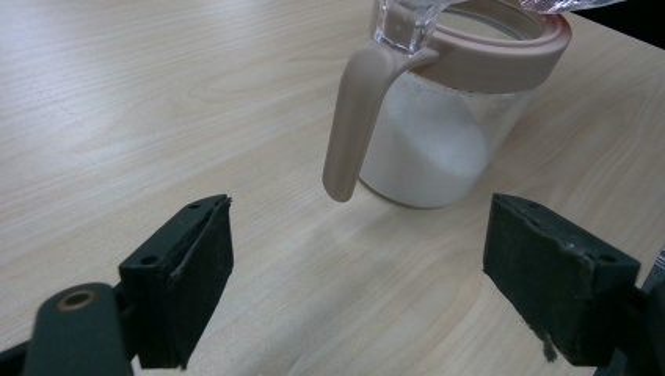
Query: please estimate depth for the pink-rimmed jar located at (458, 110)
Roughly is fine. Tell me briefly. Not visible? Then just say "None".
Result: It's roughly 139 millimetres from the lens.
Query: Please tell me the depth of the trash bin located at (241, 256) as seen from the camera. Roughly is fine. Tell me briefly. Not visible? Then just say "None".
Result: None
